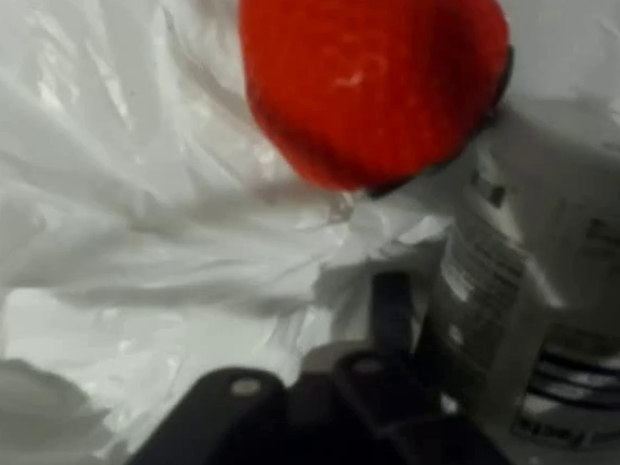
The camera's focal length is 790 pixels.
Query: Is the point at <31, 202> nearer the camera than the bottle seen at <561, 282> is?
A) No
B) Yes
Result: A) No
Query: Is the point at <578, 109> nearer the camera than the strawberry seen at <366, 45> is?
A) No
B) Yes
Result: A) No
Query: Is the point at <224, 13> nearer the camera than the point at <257, 425> is?
A) Yes
B) No
Result: B) No
